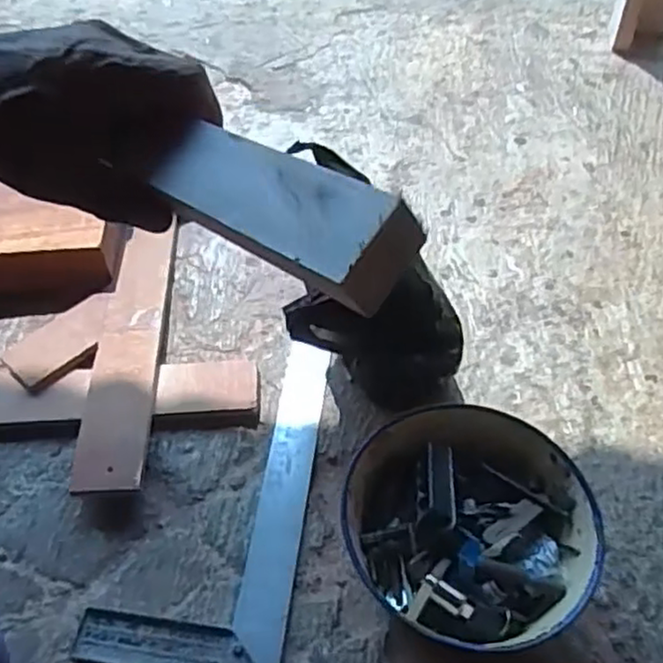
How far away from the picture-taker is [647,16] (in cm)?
111.7

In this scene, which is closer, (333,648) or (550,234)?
(333,648)

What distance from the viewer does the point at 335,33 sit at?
117.5cm

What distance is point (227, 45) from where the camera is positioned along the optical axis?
3.782ft

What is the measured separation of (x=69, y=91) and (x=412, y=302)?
30.3 cm

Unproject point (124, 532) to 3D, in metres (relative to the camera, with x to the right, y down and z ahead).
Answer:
(-0.178, 0.173, 0.602)

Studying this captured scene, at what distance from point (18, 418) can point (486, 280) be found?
508 mm

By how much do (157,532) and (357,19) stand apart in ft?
3.074

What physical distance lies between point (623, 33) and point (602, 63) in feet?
0.225

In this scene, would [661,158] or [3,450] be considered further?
[661,158]

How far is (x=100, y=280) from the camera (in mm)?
777

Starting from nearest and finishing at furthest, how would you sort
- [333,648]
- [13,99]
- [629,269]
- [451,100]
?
[13,99] → [333,648] → [629,269] → [451,100]

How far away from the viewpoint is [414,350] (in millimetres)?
559

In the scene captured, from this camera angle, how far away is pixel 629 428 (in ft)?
2.201

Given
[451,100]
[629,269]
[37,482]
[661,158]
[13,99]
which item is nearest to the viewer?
[13,99]

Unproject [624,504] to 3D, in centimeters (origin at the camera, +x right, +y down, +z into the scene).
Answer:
(25.0, 14.8, 62.0)

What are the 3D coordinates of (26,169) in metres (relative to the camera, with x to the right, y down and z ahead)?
(-0.146, -0.077, 0.332)

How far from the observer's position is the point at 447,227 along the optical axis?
0.856 m

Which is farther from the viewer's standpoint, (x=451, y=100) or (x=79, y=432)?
(x=451, y=100)

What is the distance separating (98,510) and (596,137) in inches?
30.82

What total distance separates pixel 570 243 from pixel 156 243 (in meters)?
0.476

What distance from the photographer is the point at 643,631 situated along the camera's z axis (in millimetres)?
555

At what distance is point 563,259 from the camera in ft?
2.683
